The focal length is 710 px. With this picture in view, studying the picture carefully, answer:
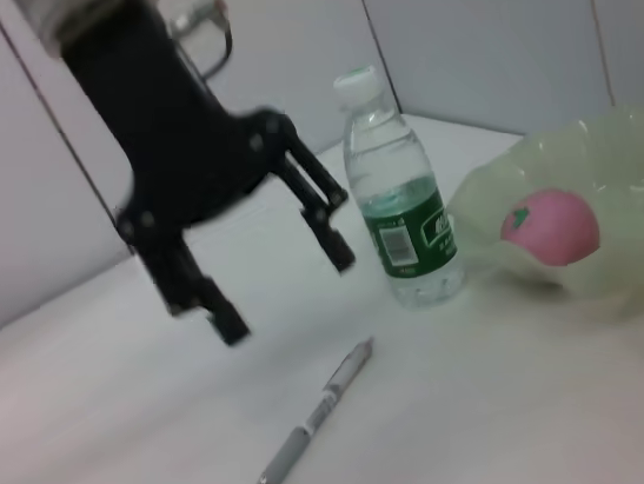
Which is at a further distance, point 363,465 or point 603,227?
point 603,227

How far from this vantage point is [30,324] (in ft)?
2.671

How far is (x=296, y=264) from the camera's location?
68.6cm

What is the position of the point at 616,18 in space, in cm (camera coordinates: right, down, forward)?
(23.0, -17.5, 55.1)

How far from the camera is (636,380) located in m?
0.391

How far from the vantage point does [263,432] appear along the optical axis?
48.2cm

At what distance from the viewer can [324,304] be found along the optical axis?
597mm

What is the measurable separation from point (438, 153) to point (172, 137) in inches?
19.44

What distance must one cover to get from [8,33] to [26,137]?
11.0 centimetres

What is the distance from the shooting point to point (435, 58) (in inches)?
32.49

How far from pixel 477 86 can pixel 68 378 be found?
50.7 centimetres

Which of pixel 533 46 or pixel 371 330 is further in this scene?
pixel 533 46

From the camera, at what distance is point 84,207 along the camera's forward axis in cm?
84.9

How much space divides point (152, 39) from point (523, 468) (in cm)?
28.1

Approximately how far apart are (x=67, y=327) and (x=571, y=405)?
1.797ft

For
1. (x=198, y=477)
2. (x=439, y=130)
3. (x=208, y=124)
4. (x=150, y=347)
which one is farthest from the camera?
(x=439, y=130)

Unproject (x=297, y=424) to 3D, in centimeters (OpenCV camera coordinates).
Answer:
(-1.6, 12.0, 47.5)

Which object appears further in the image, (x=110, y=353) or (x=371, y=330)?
(x=110, y=353)

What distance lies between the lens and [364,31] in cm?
92.9

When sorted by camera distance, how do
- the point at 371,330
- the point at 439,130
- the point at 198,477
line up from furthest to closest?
1. the point at 439,130
2. the point at 371,330
3. the point at 198,477

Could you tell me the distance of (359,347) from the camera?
0.505m

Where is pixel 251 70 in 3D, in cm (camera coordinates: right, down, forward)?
(-8.7, -21.3, 88.5)

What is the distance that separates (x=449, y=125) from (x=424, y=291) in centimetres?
38.2
